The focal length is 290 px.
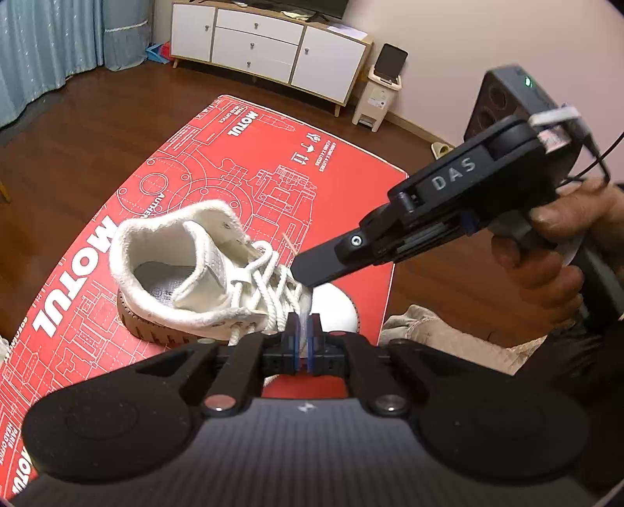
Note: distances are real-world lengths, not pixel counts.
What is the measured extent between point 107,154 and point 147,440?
1.588m

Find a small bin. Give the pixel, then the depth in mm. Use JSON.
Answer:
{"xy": [378, 97], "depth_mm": 1598}

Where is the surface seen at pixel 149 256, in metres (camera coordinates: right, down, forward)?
(-0.131, 0.007, 0.219)

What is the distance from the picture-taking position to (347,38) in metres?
1.326

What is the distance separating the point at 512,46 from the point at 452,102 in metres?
0.641

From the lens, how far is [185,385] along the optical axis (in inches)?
2.52

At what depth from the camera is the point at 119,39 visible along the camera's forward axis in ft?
4.718

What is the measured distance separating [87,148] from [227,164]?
1.354 metres

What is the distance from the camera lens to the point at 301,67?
155.6cm

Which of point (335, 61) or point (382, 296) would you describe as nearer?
point (382, 296)

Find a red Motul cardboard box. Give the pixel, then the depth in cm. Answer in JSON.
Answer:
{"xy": [254, 164], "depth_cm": 42.3}

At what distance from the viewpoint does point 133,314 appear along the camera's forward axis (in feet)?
0.723

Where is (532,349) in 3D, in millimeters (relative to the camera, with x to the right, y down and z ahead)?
(639, 284, 594)

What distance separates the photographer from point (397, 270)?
122.0cm

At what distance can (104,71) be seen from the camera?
1.590 m

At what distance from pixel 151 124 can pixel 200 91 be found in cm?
47.8

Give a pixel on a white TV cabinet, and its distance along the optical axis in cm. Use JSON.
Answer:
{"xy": [272, 42], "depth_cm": 146.0}

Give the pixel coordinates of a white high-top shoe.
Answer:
[175, 273]

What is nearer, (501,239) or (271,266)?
(501,239)

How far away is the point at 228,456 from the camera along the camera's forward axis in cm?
4.0
